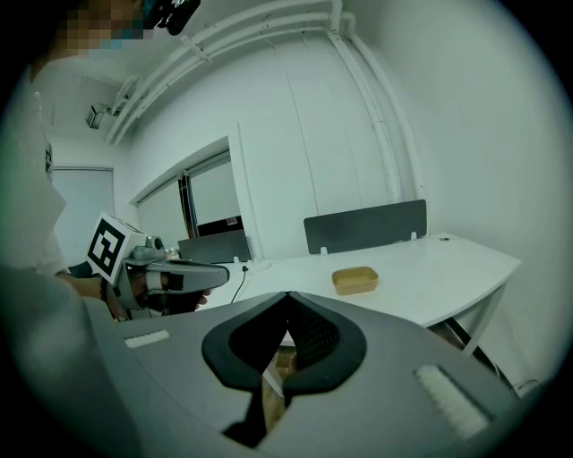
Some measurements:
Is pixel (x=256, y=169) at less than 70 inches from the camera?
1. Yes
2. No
1.
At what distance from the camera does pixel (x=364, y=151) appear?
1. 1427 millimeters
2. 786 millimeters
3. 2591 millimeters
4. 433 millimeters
2.
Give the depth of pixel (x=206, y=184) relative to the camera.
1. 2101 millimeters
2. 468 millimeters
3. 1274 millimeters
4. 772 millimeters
3.
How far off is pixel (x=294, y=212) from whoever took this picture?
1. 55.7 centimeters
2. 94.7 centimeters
2.
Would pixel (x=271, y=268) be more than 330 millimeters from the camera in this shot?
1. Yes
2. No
1.
